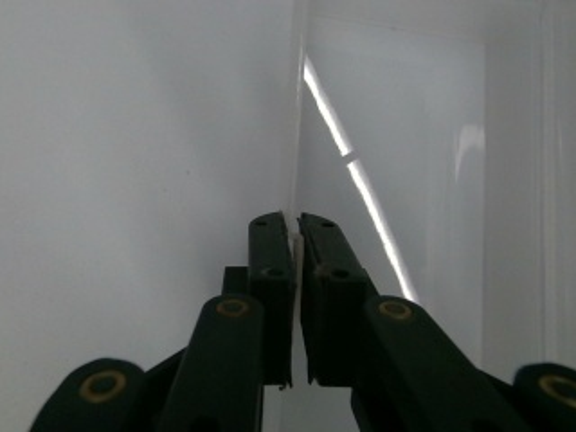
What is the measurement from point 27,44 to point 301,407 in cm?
12.6

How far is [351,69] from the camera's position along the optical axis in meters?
0.127

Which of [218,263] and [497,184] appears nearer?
[218,263]

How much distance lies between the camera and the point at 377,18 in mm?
131

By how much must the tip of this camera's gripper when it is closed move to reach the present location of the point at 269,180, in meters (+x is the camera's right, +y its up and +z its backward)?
(-0.004, 0.019, -0.005)

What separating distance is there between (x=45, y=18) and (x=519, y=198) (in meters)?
0.158

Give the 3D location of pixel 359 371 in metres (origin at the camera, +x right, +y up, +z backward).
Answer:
(0.013, -0.029, -0.074)

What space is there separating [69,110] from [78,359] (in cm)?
7.0

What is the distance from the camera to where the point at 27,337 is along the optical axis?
98 mm

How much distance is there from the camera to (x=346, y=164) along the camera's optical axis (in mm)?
123

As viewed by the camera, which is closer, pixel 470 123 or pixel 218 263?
pixel 218 263

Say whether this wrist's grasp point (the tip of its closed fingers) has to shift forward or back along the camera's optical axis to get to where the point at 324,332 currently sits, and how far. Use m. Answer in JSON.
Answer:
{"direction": "back", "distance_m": 0.037}

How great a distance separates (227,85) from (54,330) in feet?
0.280

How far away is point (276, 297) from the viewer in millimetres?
73

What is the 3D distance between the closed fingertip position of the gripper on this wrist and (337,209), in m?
0.021

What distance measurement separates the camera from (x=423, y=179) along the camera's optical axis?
12.8cm

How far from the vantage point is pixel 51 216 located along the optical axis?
0.102 m

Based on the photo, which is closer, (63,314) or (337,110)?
(63,314)

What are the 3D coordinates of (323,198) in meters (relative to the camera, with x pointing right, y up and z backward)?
(0.010, 0.005, -0.120)

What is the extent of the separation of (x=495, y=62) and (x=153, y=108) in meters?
0.115

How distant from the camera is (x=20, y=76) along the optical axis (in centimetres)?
10.4

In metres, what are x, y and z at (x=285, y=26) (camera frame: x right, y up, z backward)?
(-0.001, 0.060, -0.124)

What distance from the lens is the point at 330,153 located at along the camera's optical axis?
0.401ft

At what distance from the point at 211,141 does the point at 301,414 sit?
7.8 centimetres

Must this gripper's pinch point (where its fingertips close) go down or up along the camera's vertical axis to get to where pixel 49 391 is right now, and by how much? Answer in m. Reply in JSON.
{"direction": "down", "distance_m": 0.038}
